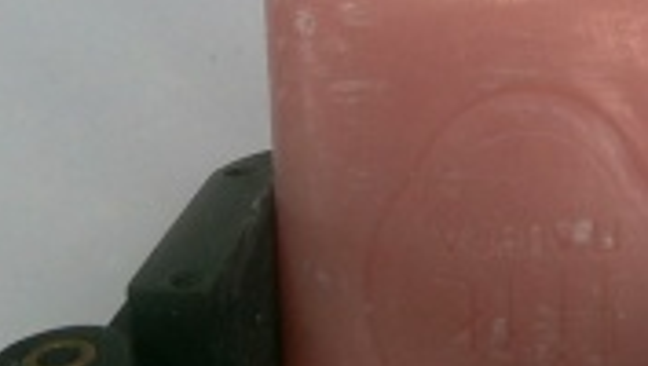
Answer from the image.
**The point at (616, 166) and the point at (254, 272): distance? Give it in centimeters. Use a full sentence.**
The distance of the point at (616, 166) from the point at (254, 272) is about 4 cm.

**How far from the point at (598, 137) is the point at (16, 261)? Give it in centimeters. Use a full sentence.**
distance from the point at (16, 261) to the point at (598, 137) is roughly 14 cm

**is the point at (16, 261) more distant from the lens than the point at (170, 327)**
yep

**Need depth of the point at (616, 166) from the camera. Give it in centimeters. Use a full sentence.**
Relative to the camera, the point at (616, 166) sits at a depth of 7 cm.

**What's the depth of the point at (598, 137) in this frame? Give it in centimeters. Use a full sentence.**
In camera coordinates, the point at (598, 137) has a depth of 7 cm.

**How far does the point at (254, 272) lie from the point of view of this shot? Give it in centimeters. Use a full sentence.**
The distance between the camera and the point at (254, 272) comes out to 8 cm.

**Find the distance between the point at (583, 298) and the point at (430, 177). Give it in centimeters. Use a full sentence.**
The distance from the point at (583, 298) to the point at (430, 177) is 2 cm.

